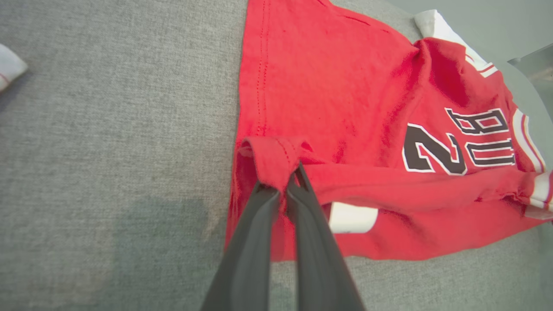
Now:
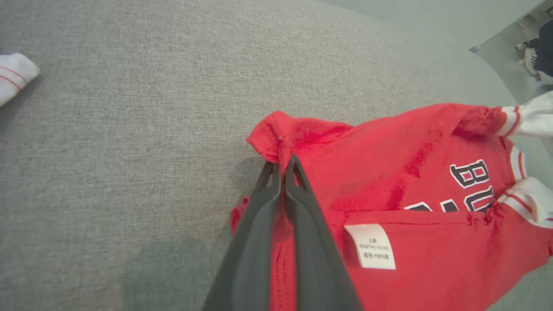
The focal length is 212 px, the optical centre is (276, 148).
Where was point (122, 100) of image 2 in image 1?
[127, 111]
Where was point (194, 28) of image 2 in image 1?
[222, 19]
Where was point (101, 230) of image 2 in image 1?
[91, 279]
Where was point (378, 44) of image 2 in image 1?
hidden
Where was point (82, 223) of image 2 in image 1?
[69, 268]
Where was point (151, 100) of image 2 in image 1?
[162, 112]
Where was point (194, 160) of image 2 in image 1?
[207, 195]
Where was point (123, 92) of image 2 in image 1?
[129, 100]
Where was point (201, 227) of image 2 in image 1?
[209, 281]
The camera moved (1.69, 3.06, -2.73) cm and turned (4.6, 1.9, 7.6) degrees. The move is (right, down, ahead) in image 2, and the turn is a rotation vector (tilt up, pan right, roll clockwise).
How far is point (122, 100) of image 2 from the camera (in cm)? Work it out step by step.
Match in image 1: (127, 111)
Lens distortion: small
With the camera's turn undone = (127, 111) rotated by (-4.6, -1.9, -7.6) degrees = (115, 148)
Disparity in y = 148 - 100 = 48 px
Pixels from centre = 148 - 148 = 0 px
Depth = (focal length * move down - pixels from centre * move ahead) / disparity = (212 * 3.06 - 0 * (-2.73)) / 48 = (648.72 - 0) / 48 = 648.72 / 48 = 13.5 cm
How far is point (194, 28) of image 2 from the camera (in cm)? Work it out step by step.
Match in image 1: (222, 19)
Lens distortion: small
With the camera's turn undone = (222, 19) rotated by (-4.6, -1.9, -7.6) degrees = (202, 48)
Disparity in y = 48 - 28 = 20 px
Pixels from centre = 48 - 148 = -100 px
Depth = (focal length * move down - pixels from centre * move ahead) / disparity = (212 * 3.06 - (-100) * (-2.73)) / 20 = (648.72 - 273) / 20 = 375.72 / 20 = 18.8 cm
